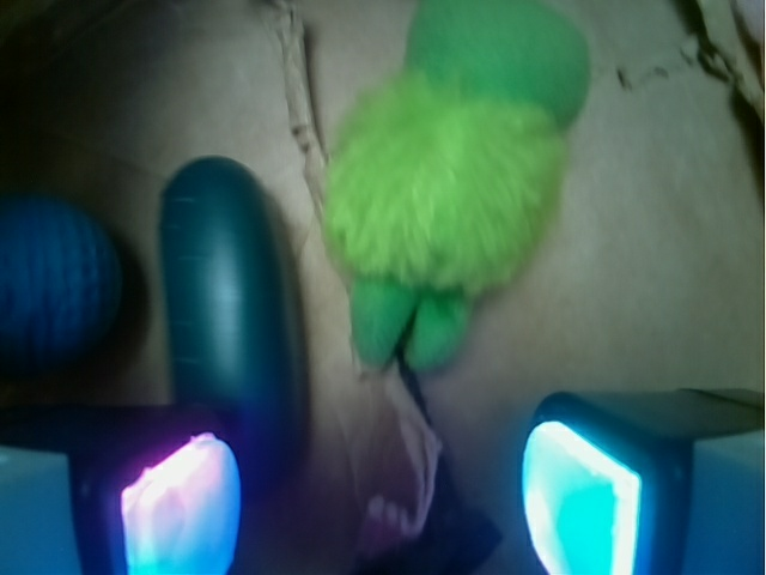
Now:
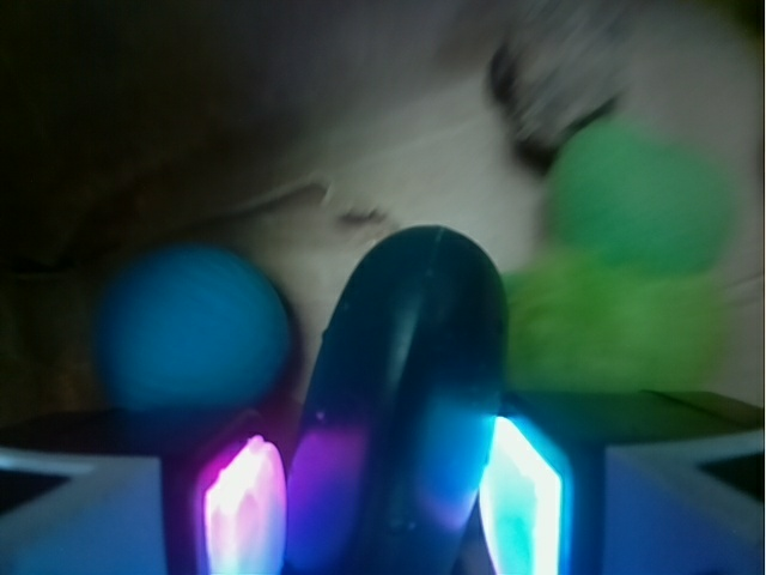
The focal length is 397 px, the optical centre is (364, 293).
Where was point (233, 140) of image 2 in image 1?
out of view
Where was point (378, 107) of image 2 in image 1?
out of view
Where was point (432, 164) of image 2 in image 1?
out of view
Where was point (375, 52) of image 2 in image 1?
out of view
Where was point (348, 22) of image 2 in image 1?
out of view
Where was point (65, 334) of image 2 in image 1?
out of view
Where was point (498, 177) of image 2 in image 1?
out of view
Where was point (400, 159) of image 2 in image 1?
out of view
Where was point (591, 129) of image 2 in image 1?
out of view
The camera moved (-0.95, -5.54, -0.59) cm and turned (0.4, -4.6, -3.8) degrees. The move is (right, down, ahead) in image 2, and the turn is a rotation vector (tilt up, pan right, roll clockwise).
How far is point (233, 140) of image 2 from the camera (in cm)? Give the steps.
Match in image 1: out of view, so can't triangulate
Estimated depth ≈ 10.8 cm
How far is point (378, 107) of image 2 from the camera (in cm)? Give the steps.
Match in image 1: out of view, so can't triangulate
Estimated depth ≈ 10.7 cm
